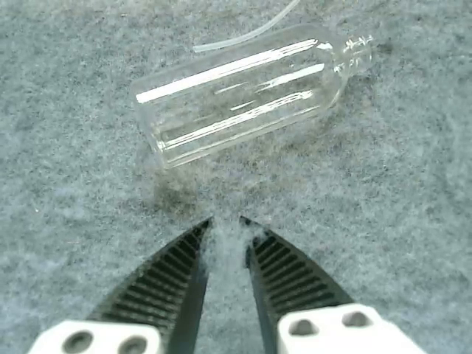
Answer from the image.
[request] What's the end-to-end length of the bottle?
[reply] 13.2 centimeters
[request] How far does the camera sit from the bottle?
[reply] 18.0 centimeters
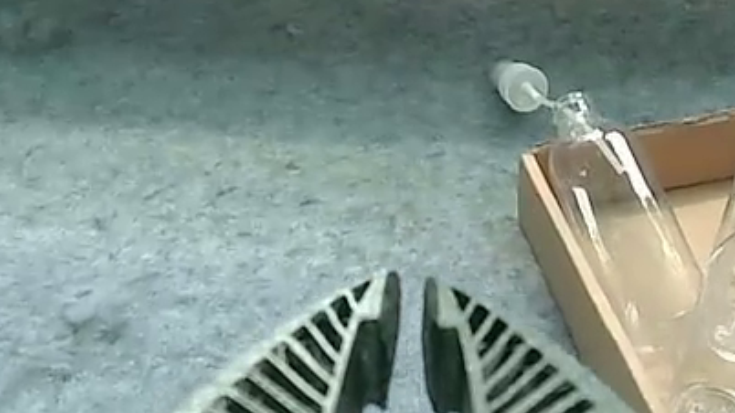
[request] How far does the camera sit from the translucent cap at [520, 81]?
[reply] 42.1 centimeters
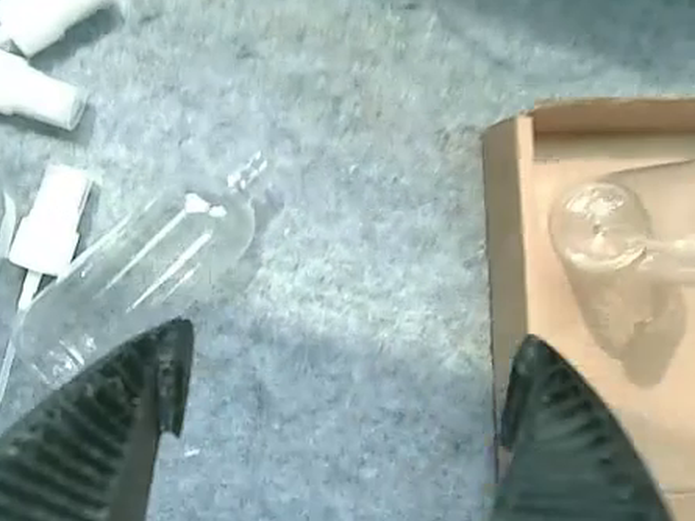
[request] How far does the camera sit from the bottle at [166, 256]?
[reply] 28.1 centimeters
